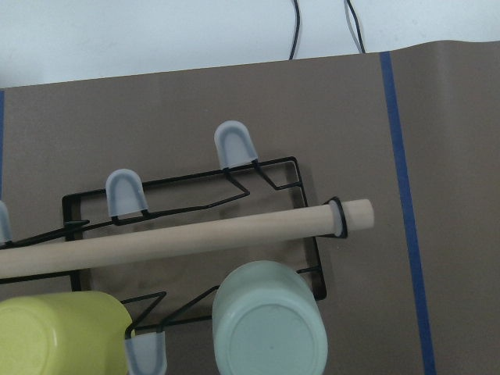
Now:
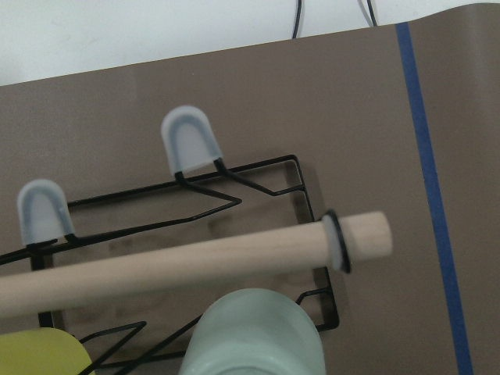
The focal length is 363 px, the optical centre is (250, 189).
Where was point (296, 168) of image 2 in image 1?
[295, 168]
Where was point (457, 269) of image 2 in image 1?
[421, 254]
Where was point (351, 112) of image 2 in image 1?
[341, 124]
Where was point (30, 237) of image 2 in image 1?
[114, 211]
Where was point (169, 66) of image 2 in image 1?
[189, 77]
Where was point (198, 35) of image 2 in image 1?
[207, 46]
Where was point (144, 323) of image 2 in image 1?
[165, 293]
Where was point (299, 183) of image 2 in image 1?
[296, 180]
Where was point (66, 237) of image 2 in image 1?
[142, 211]
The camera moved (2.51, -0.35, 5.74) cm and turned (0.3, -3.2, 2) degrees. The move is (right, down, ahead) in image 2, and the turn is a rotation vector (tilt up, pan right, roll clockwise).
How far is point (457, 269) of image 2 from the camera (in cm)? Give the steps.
Match in image 1: (421, 254)
Lens distortion: small
With the camera's turn undone = (421, 254) rotated by (-0.3, 3.2, -2) degrees = (449, 251)
Parallax in y = 251 - 269 = -18 px
Pixels from centre = 251 - 189 = 62 px
Depth = (focal length * move down - pixels from centre * move ahead) / parallax = (363 * (-0.35) - 62 * 5.74) / (-18) = (-127.05 - 355.88) / (-18) = -482.93 / (-18) = 26.8 cm
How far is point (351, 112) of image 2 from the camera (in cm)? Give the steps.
Match in image 1: (341, 124)
Lens distortion: small
With the camera's turn undone = (341, 124) rotated by (-0.3, 3.2, -2) degrees = (360, 121)
Parallax in x = 360 - 351 = 9 px, too small to triangulate
Estimated depth ~ 29.5 cm
